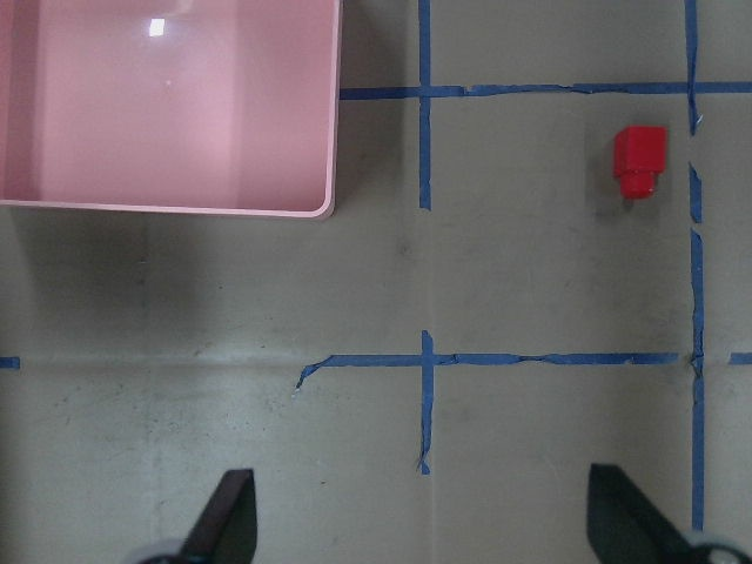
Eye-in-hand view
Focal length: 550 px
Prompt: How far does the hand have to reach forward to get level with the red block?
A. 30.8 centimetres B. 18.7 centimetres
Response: A

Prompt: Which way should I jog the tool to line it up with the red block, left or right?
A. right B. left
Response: A

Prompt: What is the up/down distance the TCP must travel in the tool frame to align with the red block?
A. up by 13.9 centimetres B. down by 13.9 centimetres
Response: A

